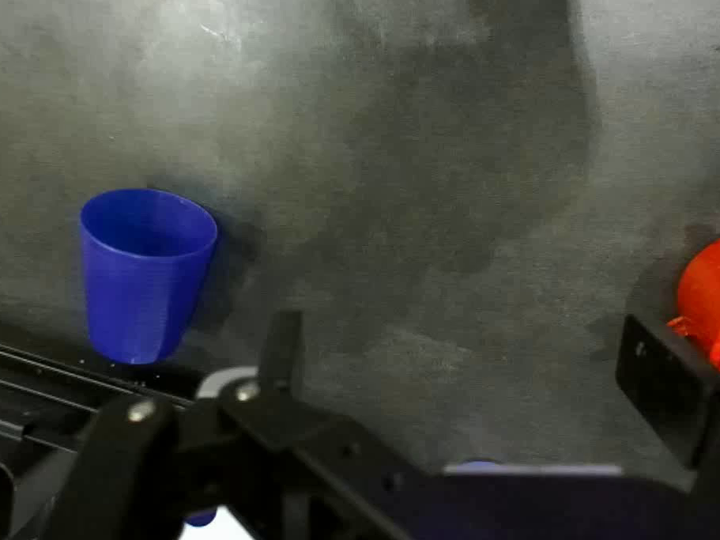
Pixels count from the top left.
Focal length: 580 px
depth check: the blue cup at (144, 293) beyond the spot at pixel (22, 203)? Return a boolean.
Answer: False
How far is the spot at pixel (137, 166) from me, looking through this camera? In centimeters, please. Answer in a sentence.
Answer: The distance between the lens and the spot at pixel (137, 166) is 40.2 cm.
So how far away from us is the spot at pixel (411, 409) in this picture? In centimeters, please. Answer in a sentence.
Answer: The camera sees the spot at pixel (411, 409) at a depth of 43.1 cm.
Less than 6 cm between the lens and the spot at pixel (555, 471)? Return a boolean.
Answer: False
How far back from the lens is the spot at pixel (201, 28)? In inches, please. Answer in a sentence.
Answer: The spot at pixel (201, 28) lies at roughly 14.0 in from the camera.
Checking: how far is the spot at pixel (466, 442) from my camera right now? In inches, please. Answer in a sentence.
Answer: The estimated depth of the spot at pixel (466, 442) from the camera is 17.0 in.
